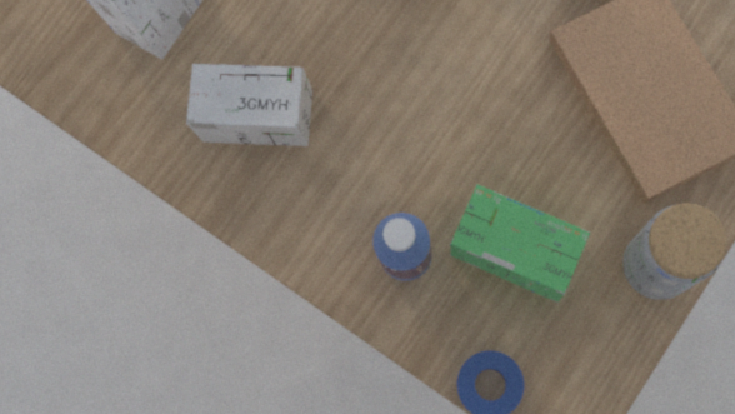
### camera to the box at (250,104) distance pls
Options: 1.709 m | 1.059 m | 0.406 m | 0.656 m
1.059 m

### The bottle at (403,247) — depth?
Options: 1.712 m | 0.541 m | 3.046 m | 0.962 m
0.962 m

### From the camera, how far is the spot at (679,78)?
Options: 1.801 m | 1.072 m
1.072 m

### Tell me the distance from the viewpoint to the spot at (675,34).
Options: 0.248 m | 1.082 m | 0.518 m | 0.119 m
1.082 m

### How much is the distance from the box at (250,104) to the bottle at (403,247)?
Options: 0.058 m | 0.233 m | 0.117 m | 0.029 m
0.233 m

